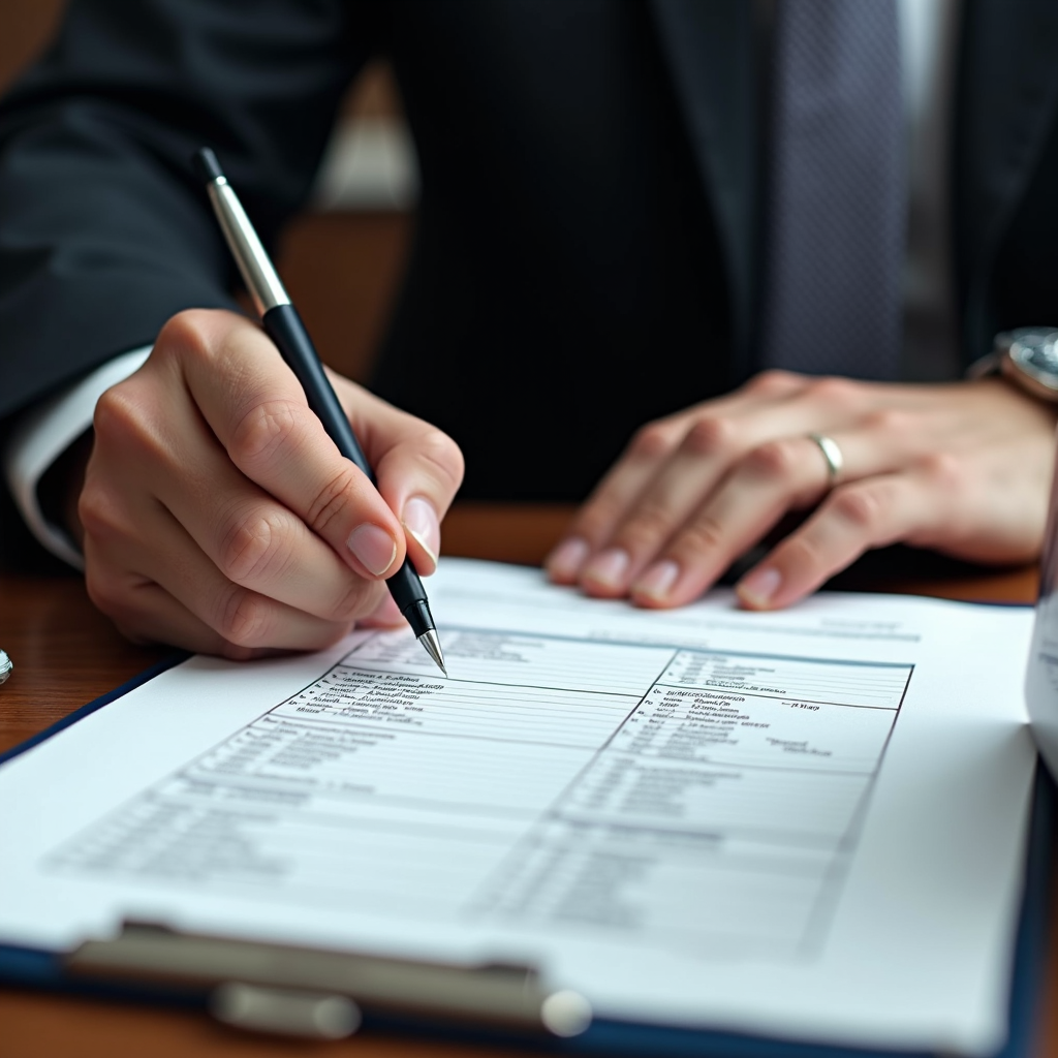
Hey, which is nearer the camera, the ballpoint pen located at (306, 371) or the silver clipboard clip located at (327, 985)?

The silver clipboard clip

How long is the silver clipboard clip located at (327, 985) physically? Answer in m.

0.10 metres

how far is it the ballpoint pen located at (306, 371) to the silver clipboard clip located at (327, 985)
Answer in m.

0.20 metres

